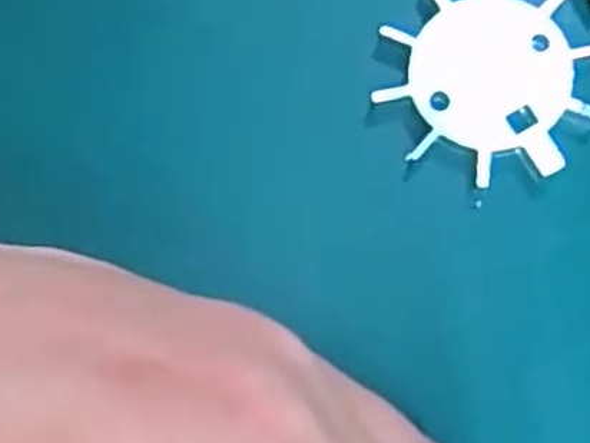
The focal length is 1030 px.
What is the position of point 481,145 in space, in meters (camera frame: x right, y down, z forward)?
(0.033, -0.014, 0.187)

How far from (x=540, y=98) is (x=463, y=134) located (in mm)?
16

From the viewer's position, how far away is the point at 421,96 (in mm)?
189

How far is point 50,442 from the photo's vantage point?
0.113 m

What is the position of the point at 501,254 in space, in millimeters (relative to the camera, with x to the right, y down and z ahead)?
(38, 6, 191)

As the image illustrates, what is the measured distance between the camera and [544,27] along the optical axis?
0.191 metres

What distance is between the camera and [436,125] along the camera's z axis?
18.8cm

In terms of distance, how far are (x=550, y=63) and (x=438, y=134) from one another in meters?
0.024

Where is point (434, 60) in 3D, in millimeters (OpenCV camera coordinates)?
(25, -29, 190)

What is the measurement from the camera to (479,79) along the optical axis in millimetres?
189

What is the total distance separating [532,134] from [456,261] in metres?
0.027

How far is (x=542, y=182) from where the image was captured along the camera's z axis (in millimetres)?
189

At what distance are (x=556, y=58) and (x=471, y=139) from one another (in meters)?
0.022

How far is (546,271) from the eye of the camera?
0.190 metres

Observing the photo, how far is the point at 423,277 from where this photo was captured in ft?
0.638

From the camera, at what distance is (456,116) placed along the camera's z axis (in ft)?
0.616
